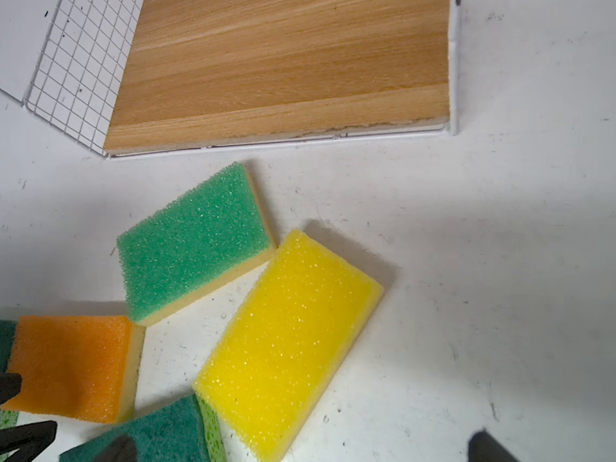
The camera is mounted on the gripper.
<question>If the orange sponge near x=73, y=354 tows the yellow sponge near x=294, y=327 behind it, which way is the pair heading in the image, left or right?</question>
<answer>left</answer>
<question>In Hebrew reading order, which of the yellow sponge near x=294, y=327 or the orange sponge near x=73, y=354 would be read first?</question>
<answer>the yellow sponge</answer>
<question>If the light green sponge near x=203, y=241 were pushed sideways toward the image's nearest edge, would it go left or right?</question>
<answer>left</answer>
